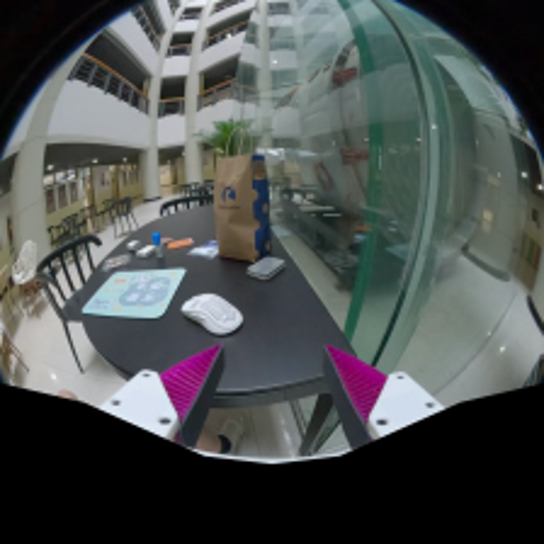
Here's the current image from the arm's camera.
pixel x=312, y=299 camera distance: 0.419 metres.
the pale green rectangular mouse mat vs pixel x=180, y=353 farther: The pale green rectangular mouse mat.
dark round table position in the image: x=292, y=341
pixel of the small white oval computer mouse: x=212, y=314
